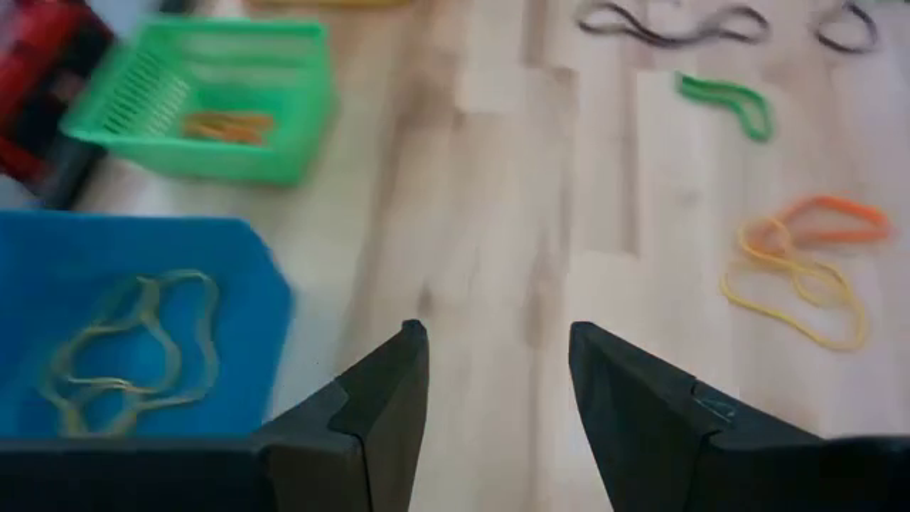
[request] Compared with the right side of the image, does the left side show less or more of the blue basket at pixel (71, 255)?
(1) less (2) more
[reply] 2
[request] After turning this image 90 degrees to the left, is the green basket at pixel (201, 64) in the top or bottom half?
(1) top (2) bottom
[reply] 2
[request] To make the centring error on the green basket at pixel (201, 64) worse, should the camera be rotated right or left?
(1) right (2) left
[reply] 1
